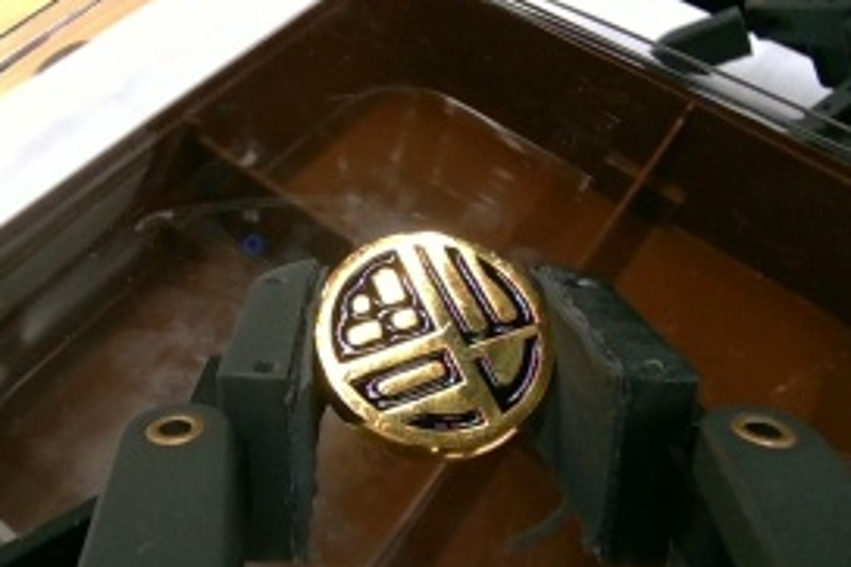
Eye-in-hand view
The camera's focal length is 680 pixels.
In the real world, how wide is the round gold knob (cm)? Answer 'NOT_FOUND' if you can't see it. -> Looks like 3.3 cm.
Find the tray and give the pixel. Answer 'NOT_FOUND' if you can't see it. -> column 799, row 173
